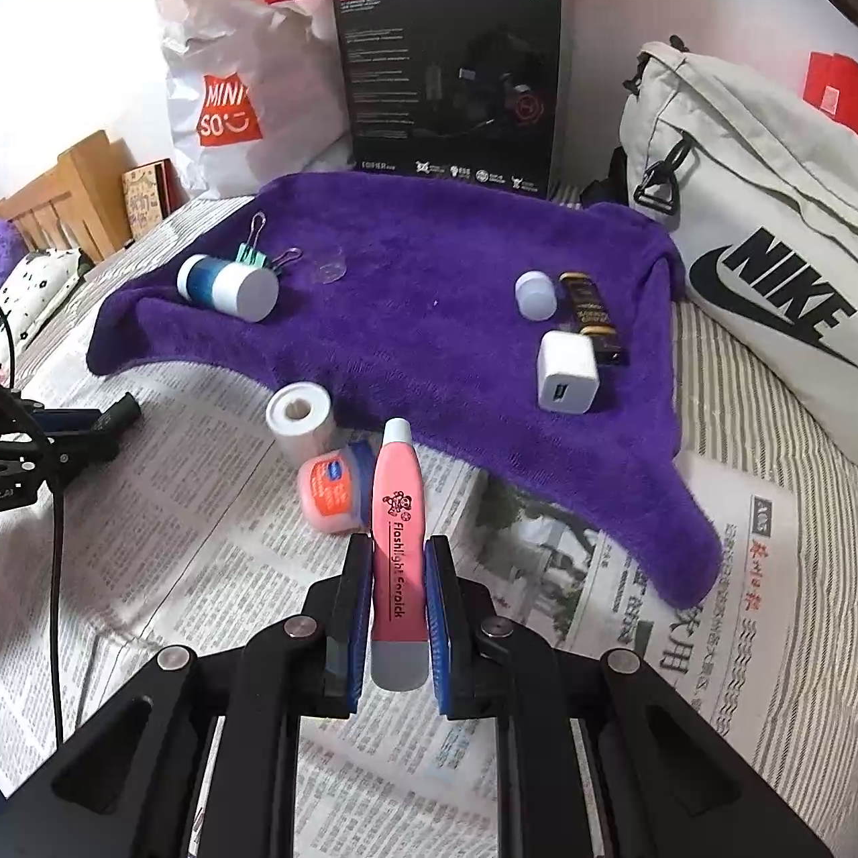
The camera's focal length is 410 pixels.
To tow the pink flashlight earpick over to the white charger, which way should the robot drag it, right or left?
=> right
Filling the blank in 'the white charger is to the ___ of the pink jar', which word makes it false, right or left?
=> left
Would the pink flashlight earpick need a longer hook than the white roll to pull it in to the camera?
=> no
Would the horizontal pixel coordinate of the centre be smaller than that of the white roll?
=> no
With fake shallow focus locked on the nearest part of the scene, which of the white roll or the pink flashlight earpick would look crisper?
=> the pink flashlight earpick
